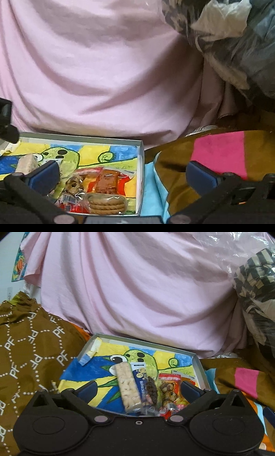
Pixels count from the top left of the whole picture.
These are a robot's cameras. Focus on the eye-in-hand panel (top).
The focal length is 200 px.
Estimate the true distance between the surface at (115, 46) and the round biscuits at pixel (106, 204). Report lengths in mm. 411 mm
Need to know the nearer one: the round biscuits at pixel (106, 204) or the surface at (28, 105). The round biscuits at pixel (106, 204)
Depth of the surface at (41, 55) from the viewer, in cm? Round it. 48 cm
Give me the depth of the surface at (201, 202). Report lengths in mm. 67 mm
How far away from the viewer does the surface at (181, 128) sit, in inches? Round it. 18 in
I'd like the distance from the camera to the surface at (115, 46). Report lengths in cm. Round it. 51 cm
